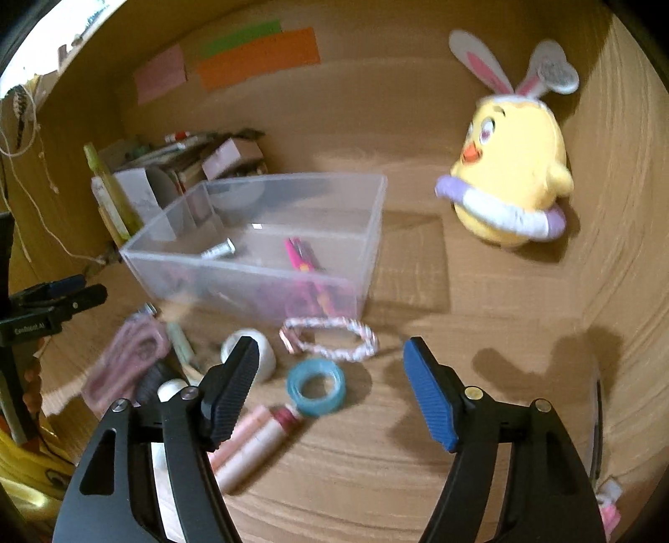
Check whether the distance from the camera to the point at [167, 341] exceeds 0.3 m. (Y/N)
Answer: N
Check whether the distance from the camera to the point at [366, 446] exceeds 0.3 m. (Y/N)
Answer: N
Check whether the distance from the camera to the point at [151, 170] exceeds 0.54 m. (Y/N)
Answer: N
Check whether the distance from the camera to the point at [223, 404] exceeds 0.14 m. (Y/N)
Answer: N
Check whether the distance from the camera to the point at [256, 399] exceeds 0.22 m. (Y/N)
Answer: N
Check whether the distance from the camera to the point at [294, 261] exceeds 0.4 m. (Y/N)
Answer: N
